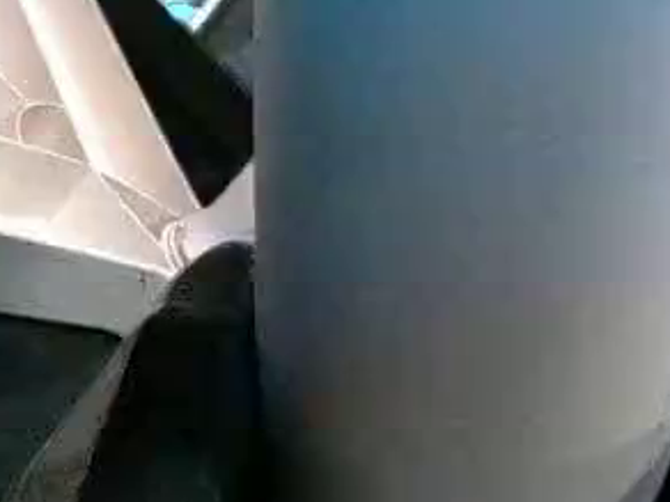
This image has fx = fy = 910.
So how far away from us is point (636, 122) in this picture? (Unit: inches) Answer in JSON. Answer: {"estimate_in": 2.4}
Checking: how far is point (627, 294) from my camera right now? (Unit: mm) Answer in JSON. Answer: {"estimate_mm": 67}
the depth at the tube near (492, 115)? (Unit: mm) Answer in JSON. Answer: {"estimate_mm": 59}
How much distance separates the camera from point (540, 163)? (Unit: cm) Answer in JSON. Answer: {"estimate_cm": 6.1}
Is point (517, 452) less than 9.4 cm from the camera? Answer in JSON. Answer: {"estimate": true}
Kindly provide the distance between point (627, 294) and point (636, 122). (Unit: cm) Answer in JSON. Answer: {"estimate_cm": 1.4}
